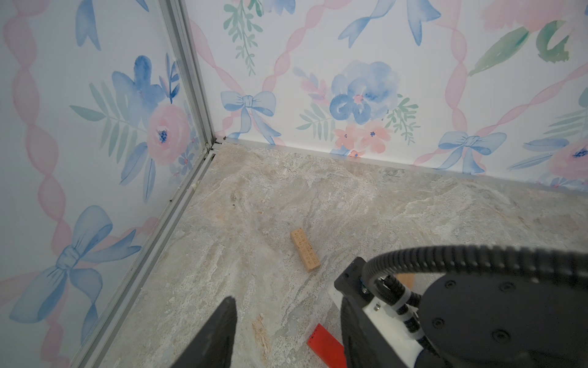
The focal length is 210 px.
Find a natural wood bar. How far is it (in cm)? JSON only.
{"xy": [305, 249], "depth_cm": 36.5}
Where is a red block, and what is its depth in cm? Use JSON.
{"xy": [325, 345], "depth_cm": 28.2}
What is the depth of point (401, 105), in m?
0.473
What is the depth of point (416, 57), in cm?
40.9
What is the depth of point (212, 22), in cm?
41.9
